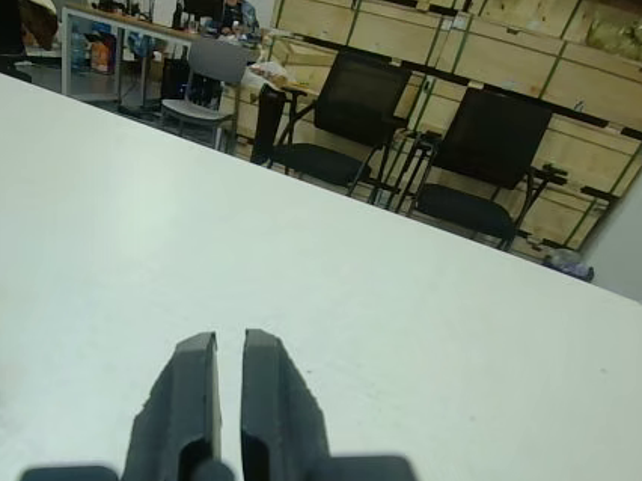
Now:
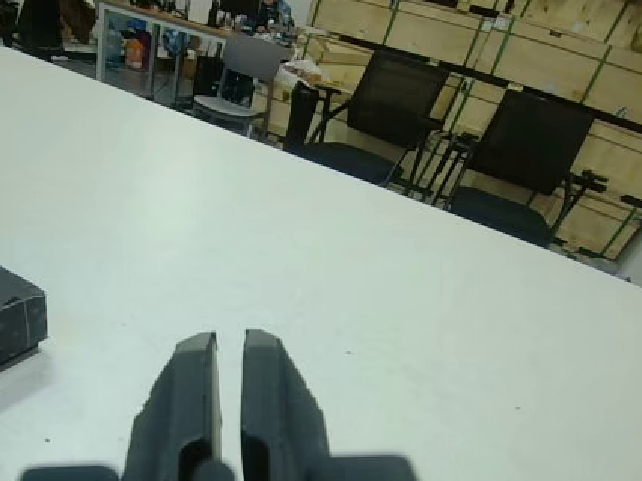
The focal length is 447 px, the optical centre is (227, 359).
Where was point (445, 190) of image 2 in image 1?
[412, 188]
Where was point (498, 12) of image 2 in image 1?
[456, 11]
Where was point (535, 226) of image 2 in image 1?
[500, 221]
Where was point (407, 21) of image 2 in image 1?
[369, 22]
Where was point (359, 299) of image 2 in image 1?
[323, 313]
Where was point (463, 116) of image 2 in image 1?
[427, 115]
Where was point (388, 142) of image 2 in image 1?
[354, 141]
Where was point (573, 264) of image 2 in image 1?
[535, 268]
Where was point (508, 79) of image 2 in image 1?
[469, 77]
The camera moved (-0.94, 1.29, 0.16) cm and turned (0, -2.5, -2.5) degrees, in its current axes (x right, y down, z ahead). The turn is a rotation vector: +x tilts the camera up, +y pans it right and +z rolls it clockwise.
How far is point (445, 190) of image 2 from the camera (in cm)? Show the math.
Match in image 1: (412, 188)
Lens distortion: small
Without the rotation = (412, 188) rotated by (0, 2.5, 2.5) degrees = (443, 193)
Shift in y = 193 - 190 = 3 px, too small to triangulate
Depth by eye ≈ 228.7 cm
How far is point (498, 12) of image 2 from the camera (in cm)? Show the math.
Match in image 1: (456, 11)
Lens distortion: too large to triangulate
Depth by eye ≈ 218.5 cm
